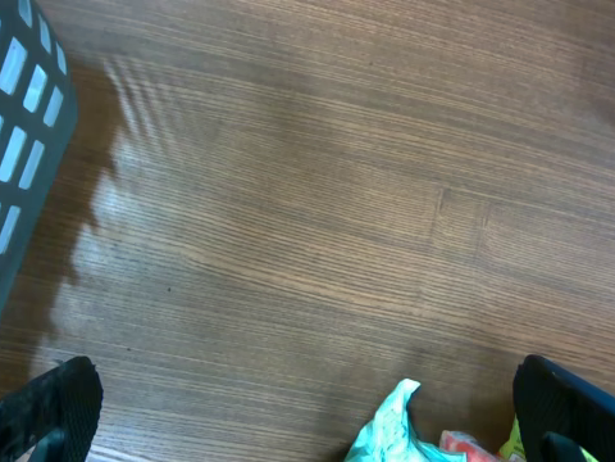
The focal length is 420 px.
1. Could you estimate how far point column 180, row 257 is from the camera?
27.5 centimeters
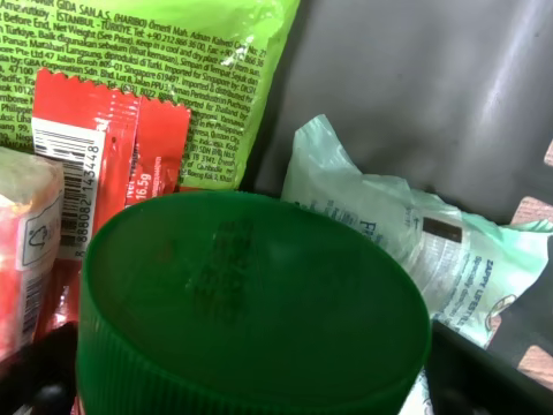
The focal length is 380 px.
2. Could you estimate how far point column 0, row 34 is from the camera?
7.2 centimeters
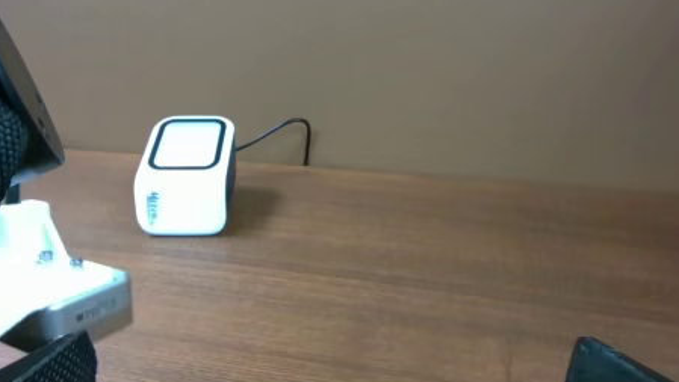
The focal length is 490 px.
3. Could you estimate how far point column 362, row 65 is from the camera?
58.1 centimeters
